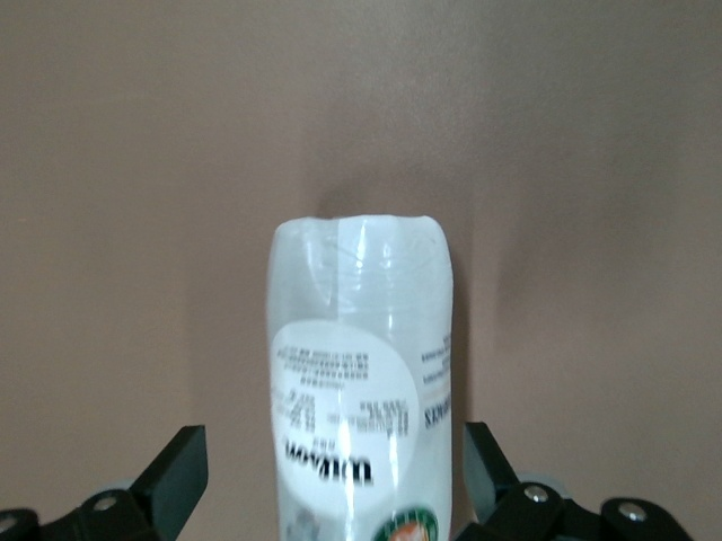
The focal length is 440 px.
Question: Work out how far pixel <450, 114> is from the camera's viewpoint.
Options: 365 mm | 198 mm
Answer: 198 mm

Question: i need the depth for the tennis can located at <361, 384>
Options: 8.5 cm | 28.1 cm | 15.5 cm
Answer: 15.5 cm

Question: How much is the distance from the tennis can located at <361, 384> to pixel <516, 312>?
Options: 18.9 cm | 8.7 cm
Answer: 8.7 cm

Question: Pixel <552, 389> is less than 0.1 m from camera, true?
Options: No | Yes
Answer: No

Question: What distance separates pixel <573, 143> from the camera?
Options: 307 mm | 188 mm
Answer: 188 mm

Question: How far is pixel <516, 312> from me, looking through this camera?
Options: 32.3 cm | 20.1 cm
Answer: 20.1 cm

